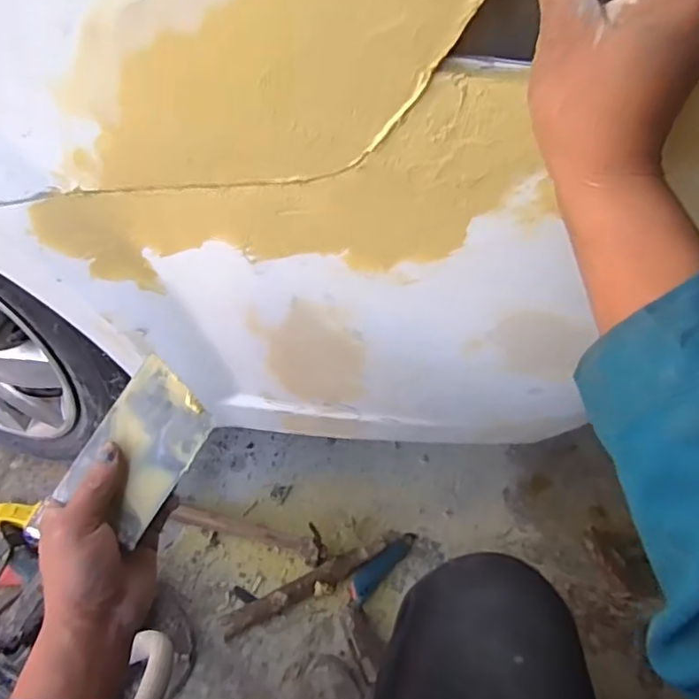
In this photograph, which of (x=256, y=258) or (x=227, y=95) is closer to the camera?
(x=227, y=95)

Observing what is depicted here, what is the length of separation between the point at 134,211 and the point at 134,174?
3.8 cm

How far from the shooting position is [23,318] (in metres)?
0.71

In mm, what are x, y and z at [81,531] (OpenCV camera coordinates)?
(-183, 124, 377)

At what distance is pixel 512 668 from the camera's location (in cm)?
46.5

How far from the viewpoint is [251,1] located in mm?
381

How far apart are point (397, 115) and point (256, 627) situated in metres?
0.79

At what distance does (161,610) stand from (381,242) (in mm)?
716

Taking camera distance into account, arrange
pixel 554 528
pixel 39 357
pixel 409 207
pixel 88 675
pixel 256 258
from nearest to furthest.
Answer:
pixel 88 675
pixel 409 207
pixel 256 258
pixel 39 357
pixel 554 528

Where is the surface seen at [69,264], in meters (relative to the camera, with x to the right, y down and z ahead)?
(-0.277, -0.084, 0.558)

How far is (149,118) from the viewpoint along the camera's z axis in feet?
1.46

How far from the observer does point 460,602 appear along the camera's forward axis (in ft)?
1.63

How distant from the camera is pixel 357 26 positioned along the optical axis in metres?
0.39

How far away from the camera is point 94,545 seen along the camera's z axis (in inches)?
14.97

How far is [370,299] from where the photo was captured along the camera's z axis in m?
0.55

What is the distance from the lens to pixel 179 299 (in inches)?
23.81

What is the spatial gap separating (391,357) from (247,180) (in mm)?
233

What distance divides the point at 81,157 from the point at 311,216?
202 mm

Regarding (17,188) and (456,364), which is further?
(456,364)

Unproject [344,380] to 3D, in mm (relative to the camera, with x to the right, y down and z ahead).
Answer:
(-8, 35, 659)

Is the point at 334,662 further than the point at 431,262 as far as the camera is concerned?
Yes

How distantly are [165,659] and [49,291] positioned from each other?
48.5 cm

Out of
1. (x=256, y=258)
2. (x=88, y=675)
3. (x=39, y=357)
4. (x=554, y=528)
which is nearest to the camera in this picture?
(x=88, y=675)
